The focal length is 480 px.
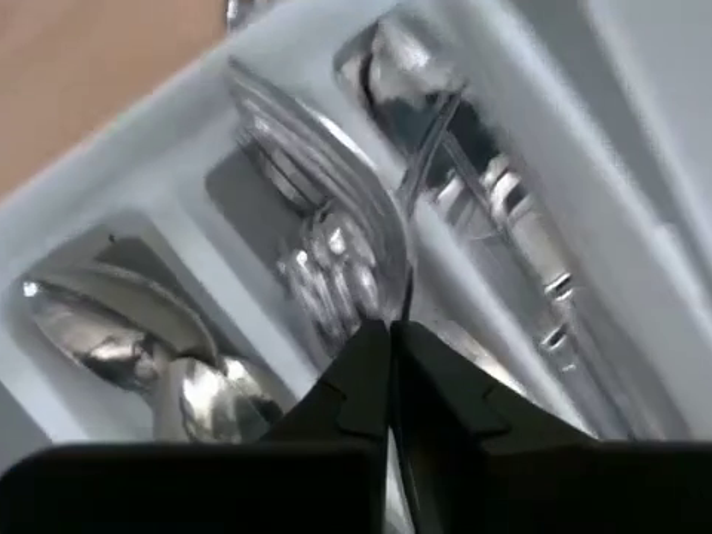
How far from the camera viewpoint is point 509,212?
6.92 inches

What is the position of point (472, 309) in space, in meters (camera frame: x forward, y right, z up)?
(0.168, 0.040, -0.015)

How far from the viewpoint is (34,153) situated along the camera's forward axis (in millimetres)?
146

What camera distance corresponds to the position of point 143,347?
145 millimetres

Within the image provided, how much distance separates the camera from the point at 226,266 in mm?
152

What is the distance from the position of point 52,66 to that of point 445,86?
0.413ft

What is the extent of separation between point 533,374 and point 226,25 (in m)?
0.16

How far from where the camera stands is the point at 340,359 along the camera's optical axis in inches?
3.24

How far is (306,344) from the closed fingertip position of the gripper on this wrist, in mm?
54

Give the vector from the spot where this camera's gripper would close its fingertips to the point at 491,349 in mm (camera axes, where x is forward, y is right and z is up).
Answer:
(62, 41, -11)

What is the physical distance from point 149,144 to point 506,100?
12.0 cm

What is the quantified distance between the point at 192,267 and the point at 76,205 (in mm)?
39

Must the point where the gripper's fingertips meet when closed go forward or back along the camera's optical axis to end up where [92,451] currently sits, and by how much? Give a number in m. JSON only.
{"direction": "back", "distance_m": 0.075}

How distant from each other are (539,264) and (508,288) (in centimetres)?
1.6

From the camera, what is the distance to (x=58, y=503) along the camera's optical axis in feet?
0.11

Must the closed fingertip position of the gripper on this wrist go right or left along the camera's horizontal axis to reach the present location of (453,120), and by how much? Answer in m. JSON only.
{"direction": "right", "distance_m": 0.026}

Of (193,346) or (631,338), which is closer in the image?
(193,346)

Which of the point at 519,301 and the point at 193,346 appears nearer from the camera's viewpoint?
the point at 193,346

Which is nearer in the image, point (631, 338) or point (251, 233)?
point (251, 233)

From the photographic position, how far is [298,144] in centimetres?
14.1

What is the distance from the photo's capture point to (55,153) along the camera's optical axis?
0.15 m

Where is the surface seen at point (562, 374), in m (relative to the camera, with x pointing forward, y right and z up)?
(0.182, 0.078, -0.040)

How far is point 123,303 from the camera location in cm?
14.4

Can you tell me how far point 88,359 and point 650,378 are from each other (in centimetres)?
20.9

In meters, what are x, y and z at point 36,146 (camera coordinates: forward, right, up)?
(0.146, -0.100, 0.038)
